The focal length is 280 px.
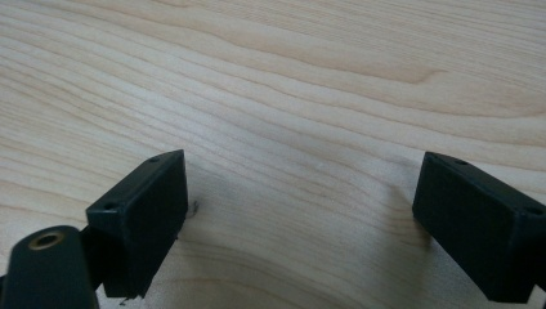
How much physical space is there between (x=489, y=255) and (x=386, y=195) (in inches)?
1.68

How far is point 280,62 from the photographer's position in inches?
5.38

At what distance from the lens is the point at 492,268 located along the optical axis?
0.063 meters

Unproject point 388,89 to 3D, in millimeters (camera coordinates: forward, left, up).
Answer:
(128, -53, 30)

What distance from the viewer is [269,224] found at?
0.329 feet

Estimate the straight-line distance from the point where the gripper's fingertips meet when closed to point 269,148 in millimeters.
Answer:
13

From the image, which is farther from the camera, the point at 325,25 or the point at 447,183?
the point at 325,25

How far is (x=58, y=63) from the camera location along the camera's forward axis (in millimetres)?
137

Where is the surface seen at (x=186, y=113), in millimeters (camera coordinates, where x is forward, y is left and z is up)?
(123, 38, 18)

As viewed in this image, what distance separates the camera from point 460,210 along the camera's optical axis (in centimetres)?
7.1

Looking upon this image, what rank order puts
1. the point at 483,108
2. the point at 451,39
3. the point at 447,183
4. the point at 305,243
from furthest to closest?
the point at 451,39
the point at 483,108
the point at 305,243
the point at 447,183

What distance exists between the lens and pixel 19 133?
11.9 centimetres

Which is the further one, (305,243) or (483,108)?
(483,108)

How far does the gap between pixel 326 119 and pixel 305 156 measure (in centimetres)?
2.1

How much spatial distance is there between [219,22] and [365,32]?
7.8 centimetres

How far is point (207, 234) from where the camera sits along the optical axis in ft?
0.324

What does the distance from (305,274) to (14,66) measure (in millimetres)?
167

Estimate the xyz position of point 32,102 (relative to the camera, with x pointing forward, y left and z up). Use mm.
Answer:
(126, 109, 24)

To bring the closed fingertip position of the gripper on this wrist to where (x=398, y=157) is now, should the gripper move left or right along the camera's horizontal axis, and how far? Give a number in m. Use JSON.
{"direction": "right", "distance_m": 0.042}

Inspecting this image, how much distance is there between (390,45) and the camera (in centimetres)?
14.2

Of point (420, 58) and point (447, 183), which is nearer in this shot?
point (447, 183)

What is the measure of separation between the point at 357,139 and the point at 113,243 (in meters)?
0.093

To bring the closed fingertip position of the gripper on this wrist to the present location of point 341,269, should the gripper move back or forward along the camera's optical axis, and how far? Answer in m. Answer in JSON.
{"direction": "back", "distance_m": 0.019}

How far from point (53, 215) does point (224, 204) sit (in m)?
0.063

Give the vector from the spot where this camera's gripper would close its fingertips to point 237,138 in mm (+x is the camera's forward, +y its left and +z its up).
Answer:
(5, 23, 13)

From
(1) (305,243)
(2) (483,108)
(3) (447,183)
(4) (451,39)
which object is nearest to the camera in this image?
(3) (447,183)

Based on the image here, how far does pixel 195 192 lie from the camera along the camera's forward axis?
106 millimetres
